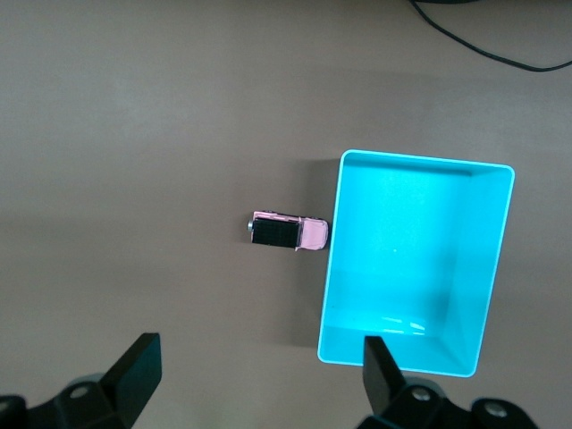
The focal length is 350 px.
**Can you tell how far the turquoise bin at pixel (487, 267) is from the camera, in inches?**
I'd say 19.1 in.

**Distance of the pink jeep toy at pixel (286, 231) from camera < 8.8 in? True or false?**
False.

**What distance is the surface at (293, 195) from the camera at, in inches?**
I'd estimate 22.1 in.

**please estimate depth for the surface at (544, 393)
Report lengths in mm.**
585 mm.

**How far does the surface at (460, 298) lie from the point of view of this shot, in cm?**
I'd estimate 54.4 cm.

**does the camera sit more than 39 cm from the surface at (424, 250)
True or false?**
True.

